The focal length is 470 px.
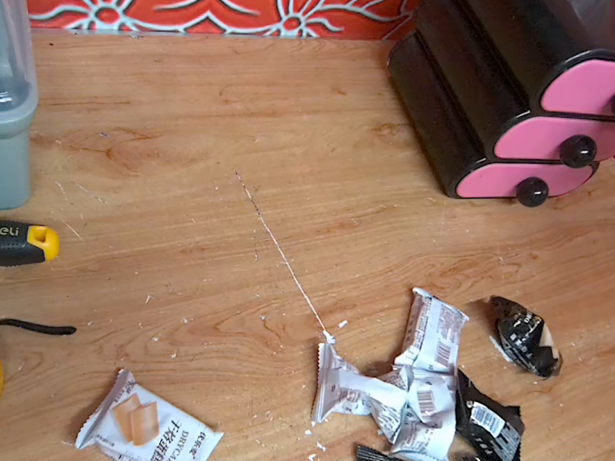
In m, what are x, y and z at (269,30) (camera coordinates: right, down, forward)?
(-0.053, -0.235, 0.609)

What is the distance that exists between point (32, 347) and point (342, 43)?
0.507 metres

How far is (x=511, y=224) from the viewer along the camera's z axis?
559 mm

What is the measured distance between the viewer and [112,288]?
0.340 m

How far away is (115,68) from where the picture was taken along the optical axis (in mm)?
466

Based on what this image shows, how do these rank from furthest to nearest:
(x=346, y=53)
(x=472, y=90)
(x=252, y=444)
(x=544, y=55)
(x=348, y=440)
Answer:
(x=346, y=53), (x=472, y=90), (x=544, y=55), (x=348, y=440), (x=252, y=444)

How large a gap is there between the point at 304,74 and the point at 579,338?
395 millimetres

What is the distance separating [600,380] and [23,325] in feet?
1.676

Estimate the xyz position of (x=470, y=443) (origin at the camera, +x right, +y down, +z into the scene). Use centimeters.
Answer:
(12.6, 15.9, 37.9)

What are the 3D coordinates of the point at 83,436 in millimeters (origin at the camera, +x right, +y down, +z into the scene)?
(-141, 121, 270)

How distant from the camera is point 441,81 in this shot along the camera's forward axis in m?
0.541

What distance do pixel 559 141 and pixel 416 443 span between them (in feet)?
1.051

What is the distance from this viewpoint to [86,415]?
28.6 cm

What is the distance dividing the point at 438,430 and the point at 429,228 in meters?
0.209

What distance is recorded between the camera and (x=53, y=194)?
0.364m

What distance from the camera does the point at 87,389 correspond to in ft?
0.967

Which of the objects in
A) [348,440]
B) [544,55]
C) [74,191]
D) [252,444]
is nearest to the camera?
[252,444]

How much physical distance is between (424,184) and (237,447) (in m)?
0.344

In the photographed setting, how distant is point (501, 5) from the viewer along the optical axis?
471 mm

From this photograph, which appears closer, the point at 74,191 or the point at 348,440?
the point at 348,440

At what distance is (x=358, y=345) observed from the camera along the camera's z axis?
39.8 centimetres

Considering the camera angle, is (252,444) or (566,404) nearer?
(252,444)

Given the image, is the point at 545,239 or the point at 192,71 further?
the point at 545,239
